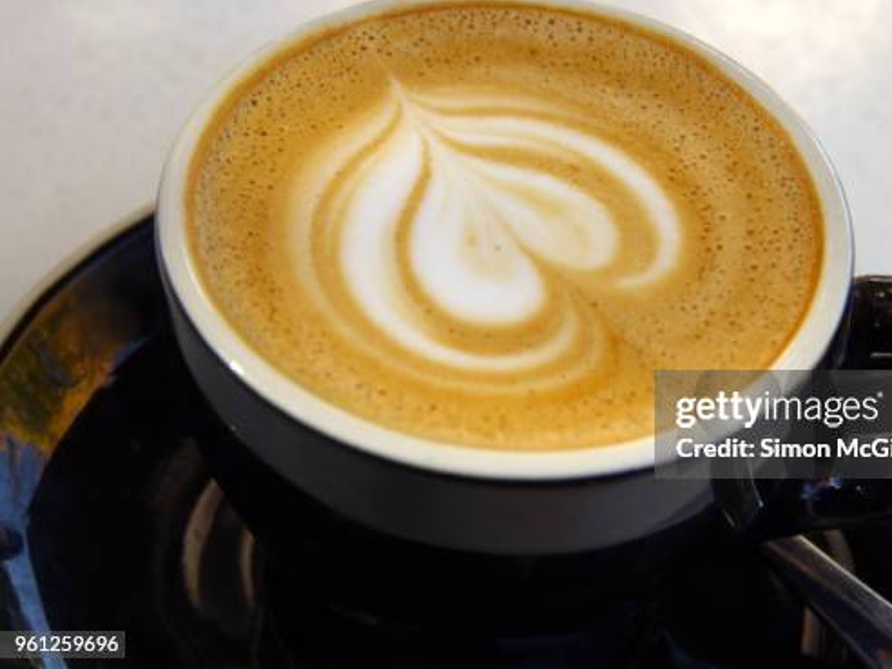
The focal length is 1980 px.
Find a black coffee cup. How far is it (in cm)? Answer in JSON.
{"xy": [548, 494], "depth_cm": 24.7}
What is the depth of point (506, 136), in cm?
29.9
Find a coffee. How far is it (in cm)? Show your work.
Pixel: (503, 223)
Edge pixels: (187, 202), (818, 240)
Span in pixels = √((818 − 187)² + (240 − 202)²) = 632 px
Real span ≈ 9.1 cm
Distance from the camera = focal length × real span / span in pixels = 1980 × 9.1 / 632 = 28.5 cm
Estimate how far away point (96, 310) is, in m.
0.309
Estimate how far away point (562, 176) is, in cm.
29.4
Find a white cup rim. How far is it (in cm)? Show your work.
Pixel: (455, 454)
Edge pixels: (173, 285), (853, 252)
Span in pixels = √((853 − 173)² + (285 − 252)²) = 681 px
Real span ≈ 8.8 cm
Distance from the camera = focal length × real span / span in pixels = 1980 × 8.8 / 681 = 25.6 cm
